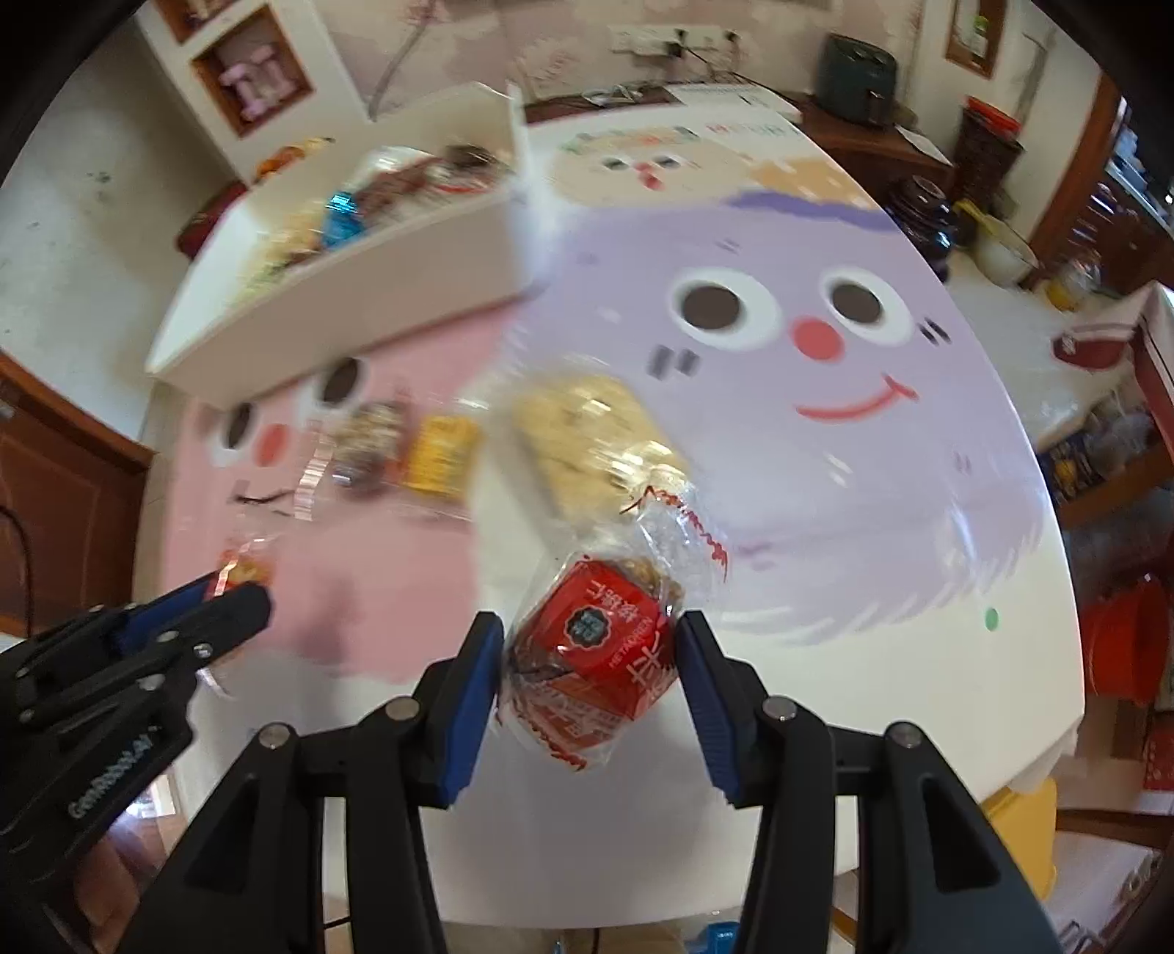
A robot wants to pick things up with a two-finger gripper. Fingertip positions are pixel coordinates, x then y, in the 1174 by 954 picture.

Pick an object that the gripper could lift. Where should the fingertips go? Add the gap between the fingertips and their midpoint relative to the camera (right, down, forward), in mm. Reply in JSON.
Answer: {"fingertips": [[393, 511], [427, 401]], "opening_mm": 64, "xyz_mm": [-94, -27, 223]}

